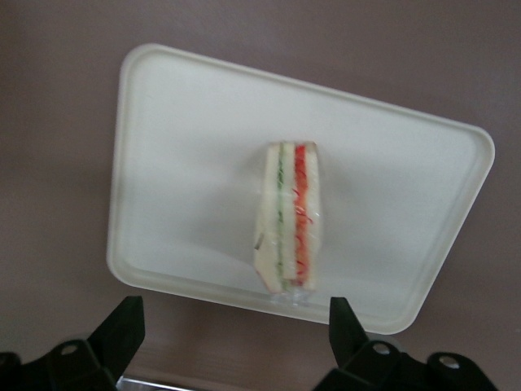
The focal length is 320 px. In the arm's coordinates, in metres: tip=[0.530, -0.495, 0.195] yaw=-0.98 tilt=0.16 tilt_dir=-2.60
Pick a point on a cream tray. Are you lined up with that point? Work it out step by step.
Cream tray: at (187, 162)
Going straight down, the gripper lands at: (251, 192)
Error right in the image ~ -0.066 m
Error up in the image ~ 0.034 m
Image right, in the arm's axes = (cos(yaw), sin(yaw)) = (cos(-0.98), sin(-0.98)) = (0.557, -0.830)
Image up, in the arm's axes = (-sin(yaw), cos(yaw)) = (0.830, 0.557)
Move = error right * image right + error up * image up = -0.066 * (0.557, -0.830) + 0.034 * (0.830, 0.557) = (-0.009, 0.074) m
Target = tip + move = (0.530, -0.495) + (-0.009, 0.074) = (0.521, -0.421) m
Distance to move = sqrt((-0.009)**2 + 0.074**2) = 0.075 m
Lined up (within 0.02 m)? 0.075 >= 0.02, so no
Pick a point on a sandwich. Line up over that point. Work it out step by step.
Sandwich: at (289, 217)
Going straight down, the gripper lands at: (251, 192)
Error right in the image ~ 0.036 m
Error up in the image ~ -0.004 m
Image right, in the arm's axes = (cos(yaw), sin(yaw)) = (cos(-0.98), sin(-0.98)) = (0.557, -0.830)
Image up, in the arm's axes = (-sin(yaw), cos(yaw)) = (0.830, 0.557)
Move = error right * image right + error up * image up = 0.036 * (0.557, -0.830) + (-0.004) * (0.830, 0.557) = (0.017, -0.032) m
Target = tip + move = (0.530, -0.495) + (0.017, -0.032) = (0.547, -0.527) m
Distance to move = sqrt(0.017**2 + (-0.032)**2) = 0.036 m
Already lined up (within 0.02 m)? 0.036 >= 0.02, so no
